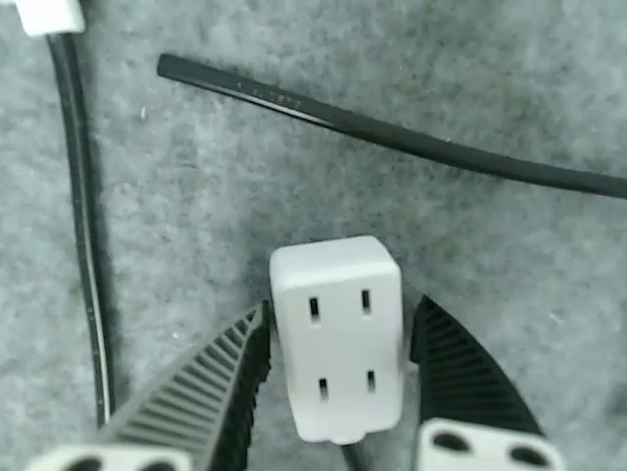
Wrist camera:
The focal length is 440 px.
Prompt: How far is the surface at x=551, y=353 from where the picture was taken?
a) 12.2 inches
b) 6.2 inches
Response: b

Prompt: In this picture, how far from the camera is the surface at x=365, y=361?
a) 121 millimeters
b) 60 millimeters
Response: a

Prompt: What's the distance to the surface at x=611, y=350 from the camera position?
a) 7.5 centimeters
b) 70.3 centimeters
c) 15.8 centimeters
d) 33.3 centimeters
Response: c

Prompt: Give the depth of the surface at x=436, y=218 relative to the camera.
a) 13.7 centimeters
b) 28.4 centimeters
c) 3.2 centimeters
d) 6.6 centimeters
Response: a

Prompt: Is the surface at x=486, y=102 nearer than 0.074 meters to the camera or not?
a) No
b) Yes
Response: a

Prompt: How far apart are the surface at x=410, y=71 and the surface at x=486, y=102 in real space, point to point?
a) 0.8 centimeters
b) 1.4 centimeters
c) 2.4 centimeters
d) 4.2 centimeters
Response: c

